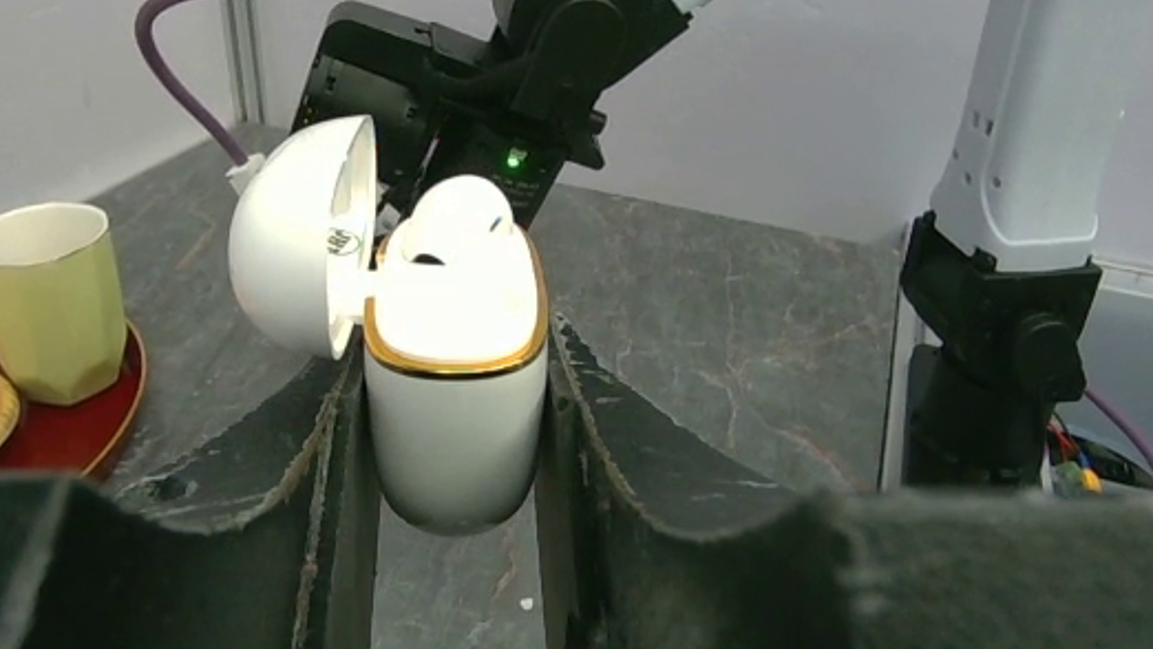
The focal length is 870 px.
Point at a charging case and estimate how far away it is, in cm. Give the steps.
Position in the image: (447, 307)
Edge pixels: (287, 139), (533, 465)
Size in the image = sqrt((533 - 287)**2 + (465 - 139)**2) = 408 px
Real size ~ 5.0 cm
Distance from the camera = focal length * real size / size in the image = 870 * 5.0 / 408 = 10.7 cm
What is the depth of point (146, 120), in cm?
91.7
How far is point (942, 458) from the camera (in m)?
0.486
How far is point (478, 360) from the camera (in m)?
0.096
